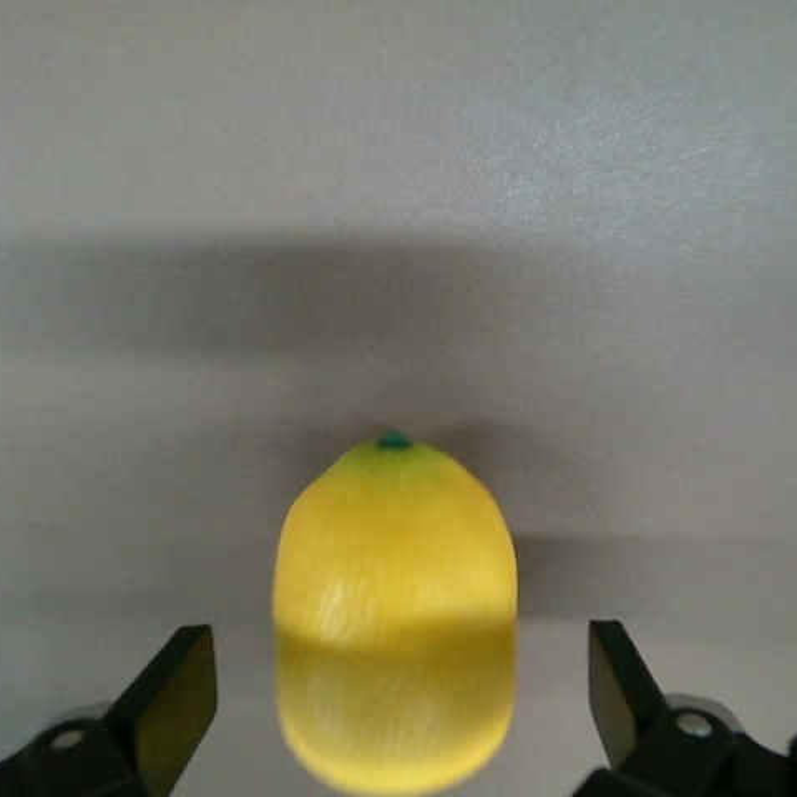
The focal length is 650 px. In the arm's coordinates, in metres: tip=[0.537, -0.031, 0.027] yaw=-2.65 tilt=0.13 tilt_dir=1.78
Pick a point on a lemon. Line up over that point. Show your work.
Lemon: at (396, 616)
Going straight down, the gripper lands at: (401, 634)
Error right in the picture ≈ 0.002 m
Error up in the picture ≈ 0.024 m
Picture right, in the arm's axes = (cos(yaw), sin(yaw)) = (cos(-2.65), sin(-2.65)) = (-0.882, -0.472)
Picture up, in the arm's axes = (-sin(yaw), cos(yaw)) = (0.472, -0.882)
Move = error right * picture right + error up * picture up = 0.002 * (-0.882, -0.472) + 0.024 * (0.472, -0.882) = (0.010, -0.022) m
New position = tip + move = (0.537, -0.031) + (0.010, -0.022) = (0.547, -0.053) m
Length of the move = sqrt(0.010^2 + (-0.022)^2) = 0.024 m
Lined up before moving (within 0.02 m)? 0.024 >= 0.02, so no
